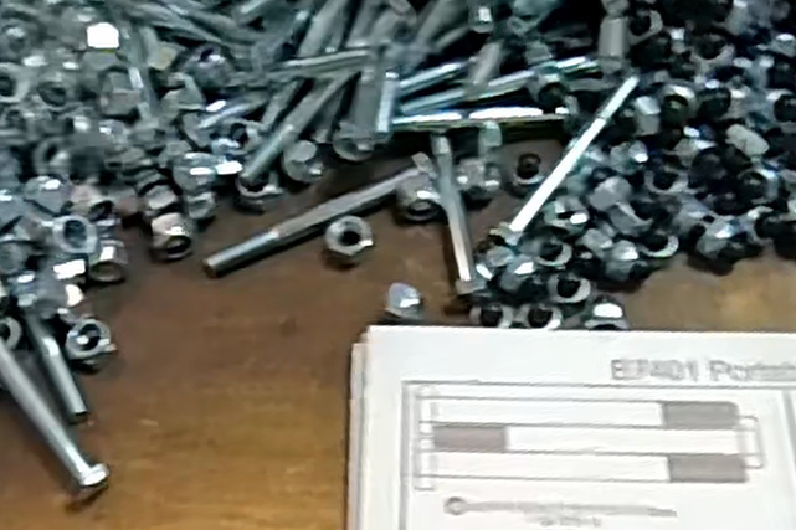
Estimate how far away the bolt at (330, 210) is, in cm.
42.5
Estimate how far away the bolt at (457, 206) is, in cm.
42.1
